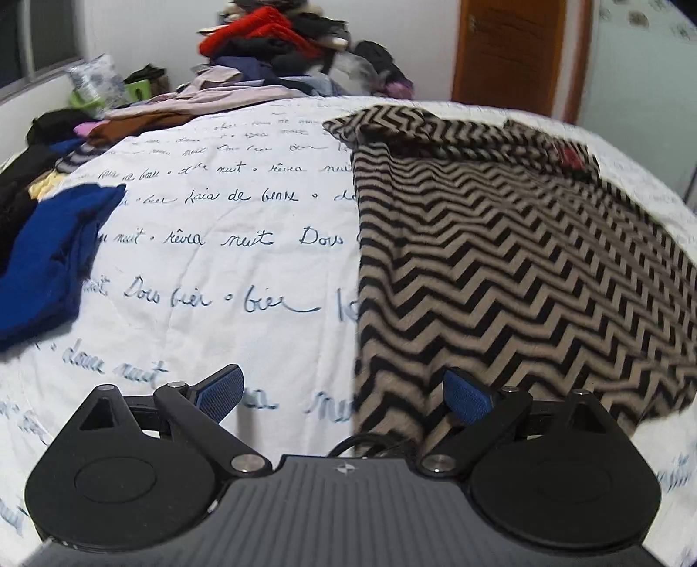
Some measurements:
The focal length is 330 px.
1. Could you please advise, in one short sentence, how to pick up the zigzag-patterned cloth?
Please pinch a loose edge of the cloth gently and lift it slowly so it doesn't drag the sheet beneath.
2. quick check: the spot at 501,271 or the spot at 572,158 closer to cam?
spot at 501,271
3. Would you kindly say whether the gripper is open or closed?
It is open.
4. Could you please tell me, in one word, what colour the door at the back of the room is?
Brown
